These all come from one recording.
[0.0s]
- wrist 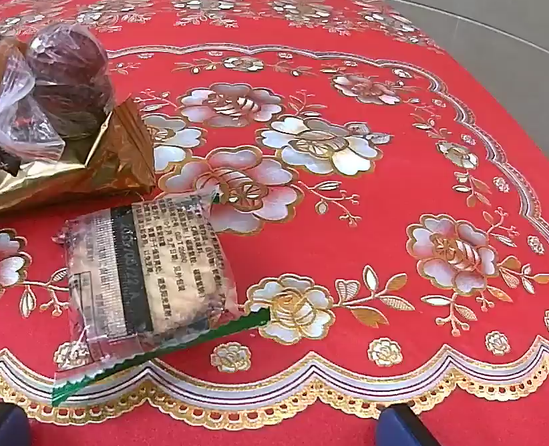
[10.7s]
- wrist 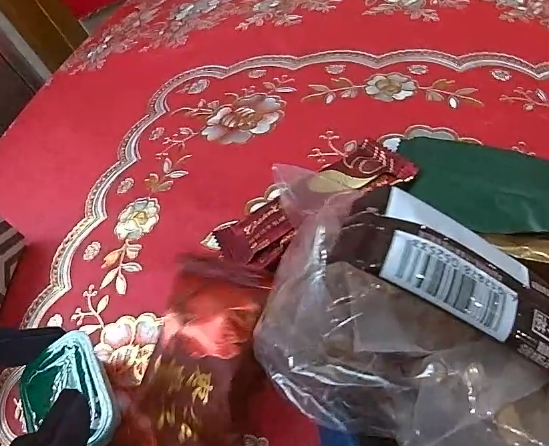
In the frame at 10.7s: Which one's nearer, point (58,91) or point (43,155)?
point (43,155)
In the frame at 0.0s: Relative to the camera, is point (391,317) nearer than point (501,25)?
yes
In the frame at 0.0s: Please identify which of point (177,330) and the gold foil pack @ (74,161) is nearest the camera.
point (177,330)
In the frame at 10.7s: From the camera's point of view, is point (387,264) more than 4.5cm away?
yes
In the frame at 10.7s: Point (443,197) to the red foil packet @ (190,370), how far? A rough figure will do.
roughly 11cm
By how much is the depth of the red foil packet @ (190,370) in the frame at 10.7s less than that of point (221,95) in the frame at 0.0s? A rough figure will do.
12cm
